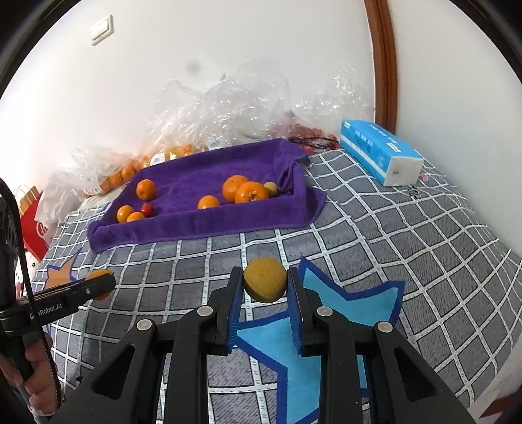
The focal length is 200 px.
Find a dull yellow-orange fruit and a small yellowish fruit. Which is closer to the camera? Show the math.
Dull yellow-orange fruit: at (265, 280), depth ≈ 10.5 cm
Small yellowish fruit: at (271, 188), depth ≈ 27.1 cm
Depths: 10.5 < 27.1
Closer to the camera: dull yellow-orange fruit
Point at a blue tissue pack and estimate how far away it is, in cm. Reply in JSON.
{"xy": [378, 157], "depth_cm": 25.9}
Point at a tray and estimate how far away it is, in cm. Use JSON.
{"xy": [209, 228], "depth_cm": 24.0}
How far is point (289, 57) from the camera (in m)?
0.393
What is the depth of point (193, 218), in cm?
23.3
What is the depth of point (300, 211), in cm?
22.8
